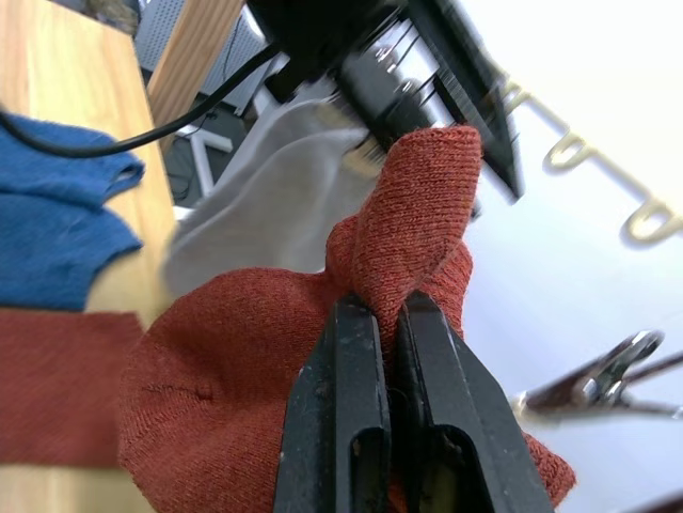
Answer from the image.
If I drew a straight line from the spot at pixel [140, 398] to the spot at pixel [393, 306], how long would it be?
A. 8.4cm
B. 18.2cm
A.
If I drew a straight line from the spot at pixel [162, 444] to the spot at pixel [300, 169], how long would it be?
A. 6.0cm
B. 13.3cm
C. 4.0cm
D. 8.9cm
B.
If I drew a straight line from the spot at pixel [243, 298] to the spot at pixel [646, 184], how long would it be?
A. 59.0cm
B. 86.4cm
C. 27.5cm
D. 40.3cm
B.
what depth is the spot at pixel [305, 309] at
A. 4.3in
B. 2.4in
A.
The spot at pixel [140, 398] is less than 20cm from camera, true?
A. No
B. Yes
B.
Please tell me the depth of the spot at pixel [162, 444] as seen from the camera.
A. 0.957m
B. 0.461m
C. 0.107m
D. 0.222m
C.
